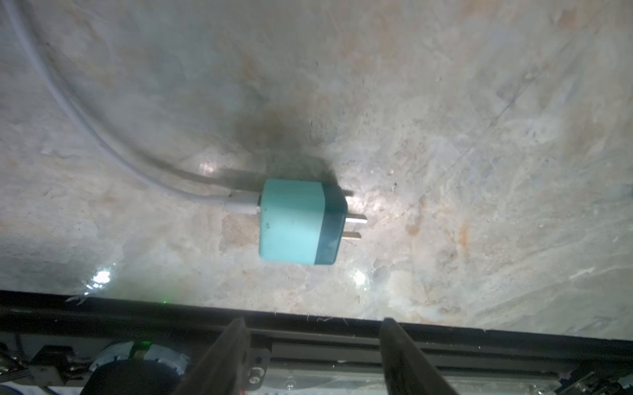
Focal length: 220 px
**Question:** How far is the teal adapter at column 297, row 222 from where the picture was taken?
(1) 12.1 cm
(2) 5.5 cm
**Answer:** 1

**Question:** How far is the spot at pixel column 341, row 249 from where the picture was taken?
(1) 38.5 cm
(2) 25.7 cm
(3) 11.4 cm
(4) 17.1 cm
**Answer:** 4

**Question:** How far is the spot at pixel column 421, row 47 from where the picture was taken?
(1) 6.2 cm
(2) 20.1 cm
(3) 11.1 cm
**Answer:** 3

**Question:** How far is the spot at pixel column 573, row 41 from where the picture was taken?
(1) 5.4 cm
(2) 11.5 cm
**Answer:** 2

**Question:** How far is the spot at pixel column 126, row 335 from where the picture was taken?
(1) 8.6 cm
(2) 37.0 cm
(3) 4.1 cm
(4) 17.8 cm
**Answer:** 4

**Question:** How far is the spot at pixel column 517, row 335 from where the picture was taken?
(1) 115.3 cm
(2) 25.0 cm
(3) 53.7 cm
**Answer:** 2

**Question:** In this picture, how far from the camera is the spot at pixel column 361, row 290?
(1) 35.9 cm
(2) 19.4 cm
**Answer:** 2

